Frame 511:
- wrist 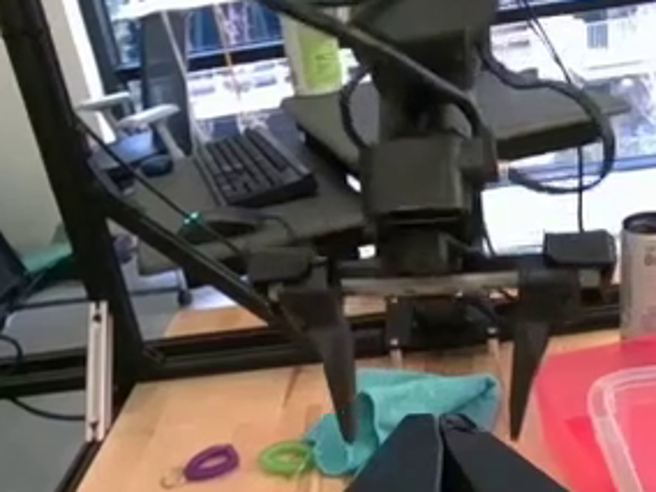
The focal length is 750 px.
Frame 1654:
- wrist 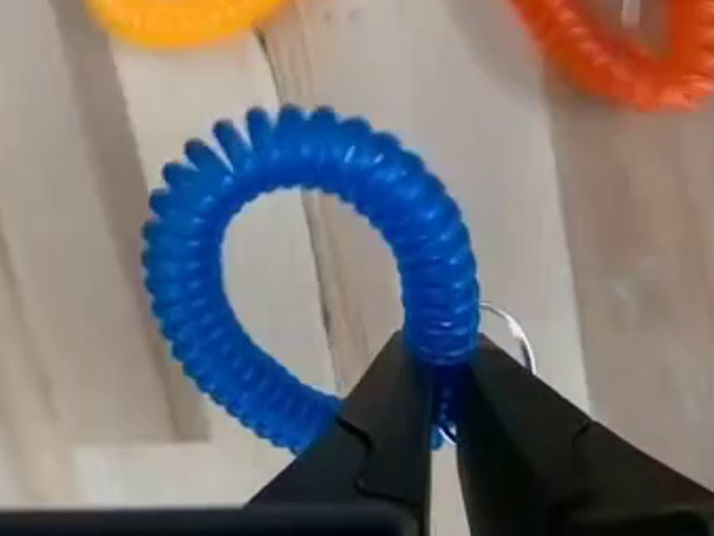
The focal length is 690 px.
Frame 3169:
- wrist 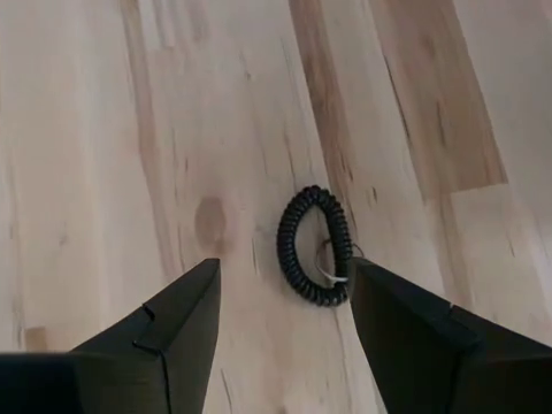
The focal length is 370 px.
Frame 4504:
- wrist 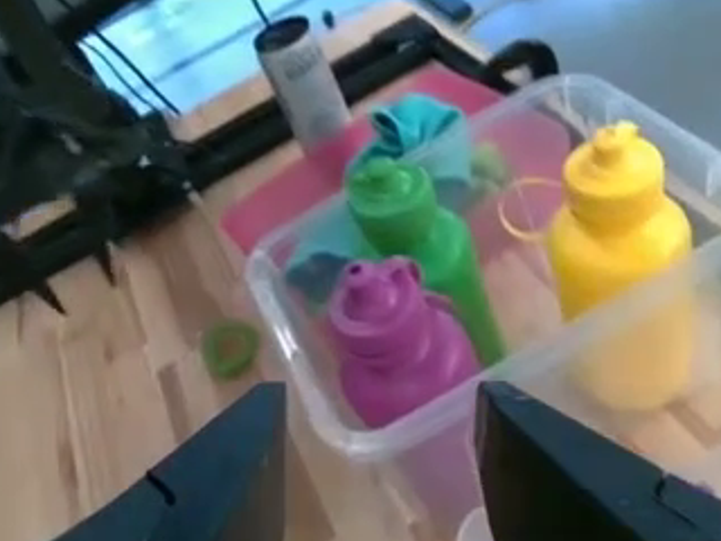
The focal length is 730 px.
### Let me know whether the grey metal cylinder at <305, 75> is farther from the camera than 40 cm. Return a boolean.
True

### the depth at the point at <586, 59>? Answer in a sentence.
The depth is 225.7 cm.

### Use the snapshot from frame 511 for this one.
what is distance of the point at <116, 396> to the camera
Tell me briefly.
About 86.0 cm.

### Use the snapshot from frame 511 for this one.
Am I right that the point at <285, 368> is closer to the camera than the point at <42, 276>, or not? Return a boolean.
True

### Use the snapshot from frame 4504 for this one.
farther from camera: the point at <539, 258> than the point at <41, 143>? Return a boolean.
True

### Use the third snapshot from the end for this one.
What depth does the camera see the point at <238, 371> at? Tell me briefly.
Depth: 10.1 cm.

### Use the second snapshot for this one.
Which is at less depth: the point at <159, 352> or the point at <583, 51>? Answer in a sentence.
The point at <583, 51> sits closer.

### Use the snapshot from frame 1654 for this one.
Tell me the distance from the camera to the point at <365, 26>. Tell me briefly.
Maybe 13.3 cm.

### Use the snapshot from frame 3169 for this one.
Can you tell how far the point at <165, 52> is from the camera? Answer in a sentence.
The depth is 21.6 cm.

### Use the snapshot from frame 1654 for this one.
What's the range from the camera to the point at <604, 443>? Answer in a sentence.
It's 6.9 cm away.

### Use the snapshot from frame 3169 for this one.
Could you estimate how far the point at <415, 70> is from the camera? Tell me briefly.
Roughly 20.7 cm from the viewpoint.

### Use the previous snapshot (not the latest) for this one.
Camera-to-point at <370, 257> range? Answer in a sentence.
It's about 19.1 cm away.

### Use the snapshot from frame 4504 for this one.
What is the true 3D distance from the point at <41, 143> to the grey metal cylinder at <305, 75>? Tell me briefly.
Best guess: 27.7 cm.

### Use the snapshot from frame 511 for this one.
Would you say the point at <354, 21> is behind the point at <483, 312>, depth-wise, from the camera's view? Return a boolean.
False

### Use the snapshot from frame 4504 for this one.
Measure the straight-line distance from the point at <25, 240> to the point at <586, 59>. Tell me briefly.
Roughly 188.1 cm.

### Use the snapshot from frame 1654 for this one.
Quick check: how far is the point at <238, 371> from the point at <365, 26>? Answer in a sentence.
They're about 7.3 cm apart.

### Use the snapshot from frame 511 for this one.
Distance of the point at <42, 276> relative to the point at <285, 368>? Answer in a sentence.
They're about 290.5 cm apart.

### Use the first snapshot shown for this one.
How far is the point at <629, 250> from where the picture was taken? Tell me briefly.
66.8 cm, roughly.

